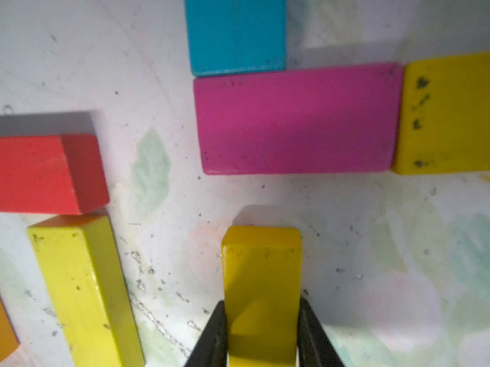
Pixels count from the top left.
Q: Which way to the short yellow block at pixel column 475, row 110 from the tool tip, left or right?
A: right
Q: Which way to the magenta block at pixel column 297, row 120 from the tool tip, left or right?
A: right
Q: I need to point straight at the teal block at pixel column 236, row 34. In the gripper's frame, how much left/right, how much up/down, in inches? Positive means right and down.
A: [-0.2, -3.9]
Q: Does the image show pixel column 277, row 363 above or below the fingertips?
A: below
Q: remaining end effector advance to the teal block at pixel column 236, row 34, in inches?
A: 0.4
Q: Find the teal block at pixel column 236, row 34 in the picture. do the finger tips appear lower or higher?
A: lower
